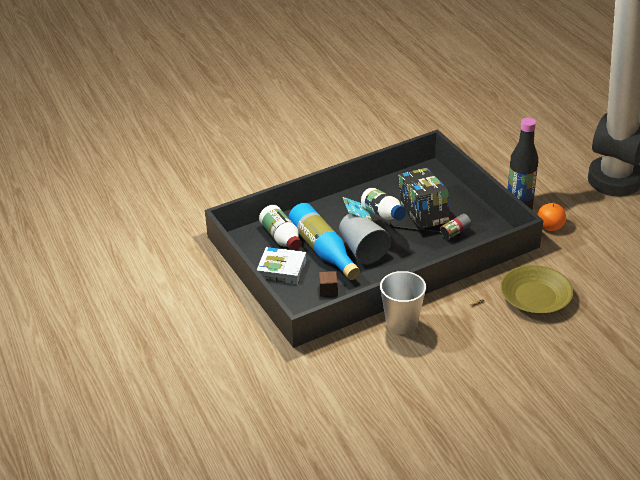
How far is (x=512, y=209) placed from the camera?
2.450m

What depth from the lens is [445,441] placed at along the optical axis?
79.17 inches

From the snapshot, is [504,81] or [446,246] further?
[504,81]

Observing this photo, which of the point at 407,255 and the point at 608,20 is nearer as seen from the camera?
the point at 407,255

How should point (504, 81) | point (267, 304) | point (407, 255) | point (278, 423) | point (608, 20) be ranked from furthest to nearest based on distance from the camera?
point (608, 20) > point (504, 81) > point (407, 255) > point (267, 304) > point (278, 423)

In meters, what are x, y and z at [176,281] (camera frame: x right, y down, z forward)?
(-0.301, 0.087, 2.364)

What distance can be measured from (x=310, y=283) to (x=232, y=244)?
18.1 cm

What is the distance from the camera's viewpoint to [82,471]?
197.9cm

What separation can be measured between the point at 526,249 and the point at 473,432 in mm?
522

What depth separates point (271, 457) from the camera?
1.992 metres

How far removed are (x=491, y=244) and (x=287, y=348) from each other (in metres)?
0.482

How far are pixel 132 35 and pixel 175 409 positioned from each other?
1.438 m

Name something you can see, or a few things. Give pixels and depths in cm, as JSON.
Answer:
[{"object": "cup", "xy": [402, 301], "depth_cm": 215.1}, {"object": "bottle", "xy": [382, 204], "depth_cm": 236.3}]

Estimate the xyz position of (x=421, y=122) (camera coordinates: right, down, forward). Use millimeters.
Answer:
(252, -292, 2806)

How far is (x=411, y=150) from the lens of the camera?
8.624 ft

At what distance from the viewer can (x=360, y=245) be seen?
2.419 metres

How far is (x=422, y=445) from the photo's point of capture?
6.579 feet

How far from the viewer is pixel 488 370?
214.3cm
